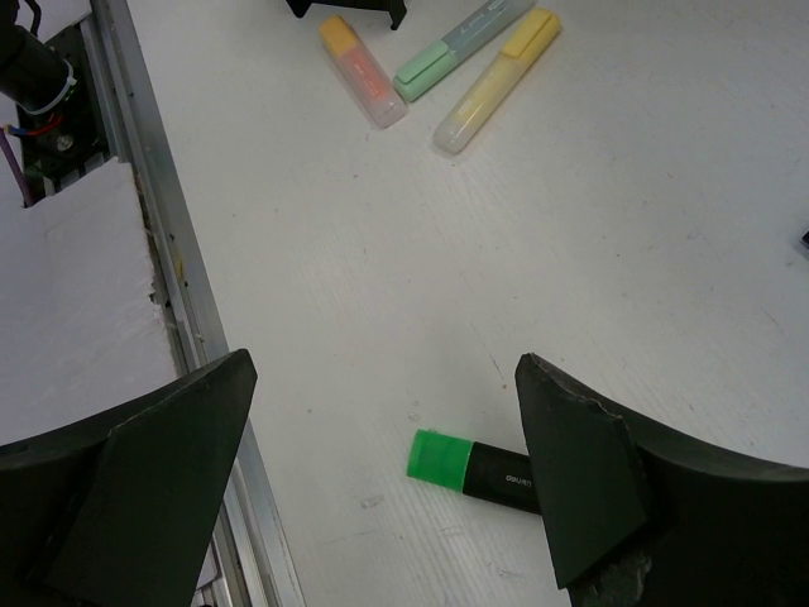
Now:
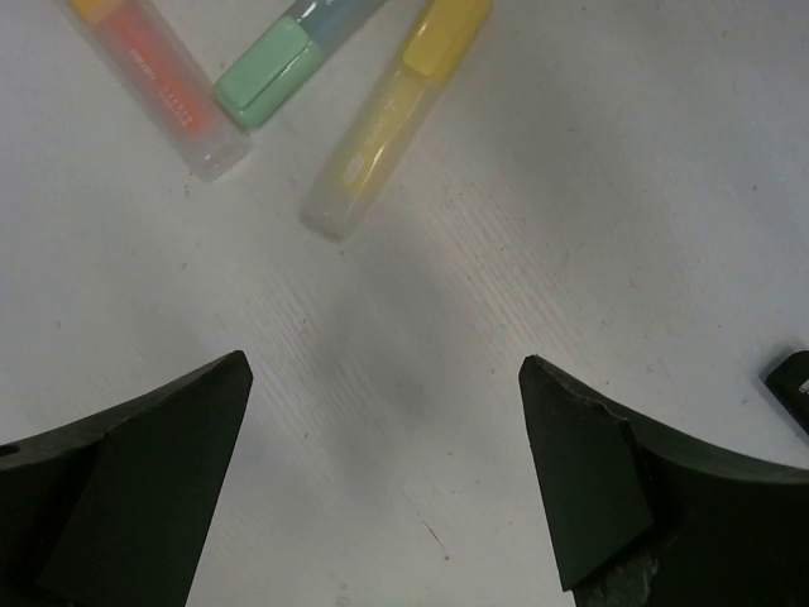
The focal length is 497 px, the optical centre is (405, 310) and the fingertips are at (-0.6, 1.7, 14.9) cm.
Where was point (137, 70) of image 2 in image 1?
[356, 73]
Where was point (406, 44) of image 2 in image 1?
[505, 44]
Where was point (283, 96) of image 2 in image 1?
[431, 83]
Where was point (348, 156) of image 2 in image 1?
[462, 102]
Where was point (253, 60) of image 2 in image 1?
[416, 60]
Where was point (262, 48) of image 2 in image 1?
[422, 54]
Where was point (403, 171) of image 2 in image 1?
[499, 117]
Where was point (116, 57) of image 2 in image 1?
[346, 73]
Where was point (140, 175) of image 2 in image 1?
[343, 130]
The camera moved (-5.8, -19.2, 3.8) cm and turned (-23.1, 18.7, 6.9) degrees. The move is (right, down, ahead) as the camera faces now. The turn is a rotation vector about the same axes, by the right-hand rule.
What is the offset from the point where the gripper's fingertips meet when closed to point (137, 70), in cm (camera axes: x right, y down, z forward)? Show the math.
In image 1: (356, 73)
Lens distortion: small
Corrected for the turn = (356, 73) rotated by (23.1, -18.7, -6.9) degrees = (58, -291)
Shift in y = -291 - 70 = -361 px
Pixels from centre = -291 - 310 = -601 px
Depth = (focal length * move down - pixels from centre * move ahead) / shift = (497 * (-19.2) - (-601) * 3.8) / (-361) = (-9542.4 - (-2283.8)) / (-361) = -7258.6 / (-361) = 20.1 cm
Right of the camera ≈ -11.0 cm
Down from the camera ≈ -9.9 cm
From the fingertips = (right, down, depth) - fingertips = (-11.0, -9.9, 20.1) - (-0.6, 1.7, 14.9) = (-10.4, -11.6, 5.2) cm
Between the fingers? no
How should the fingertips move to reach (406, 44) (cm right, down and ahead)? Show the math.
In image 1: (505, 44)
Lens distortion: small
Corrected for the turn = (505, 44) rotated by (23.1, -18.7, -6.9) degrees = (284, -313)
Shift in y = -313 - 44 = -357 px
Pixels from centre = -313 - 310 = -623 px
Depth = (focal length * move down - pixels from centre * move ahead) / shift = (497 * (-19.2) - (-623) * 3.8) / (-357) = (-9542.4 - (-2367.4)) / (-357) = -7175 / (-357) = 20.1 cm
Right of the camera ≈ 0.1 cm
Down from the camera ≈ -10.9 cm
From the fingertips = (right, down, depth) - fingertips = (0.1, -10.9, 20.1) - (-0.6, 1.7, 14.9) = (0.7, -12.6, 5.2) cm
Between the fingers? no
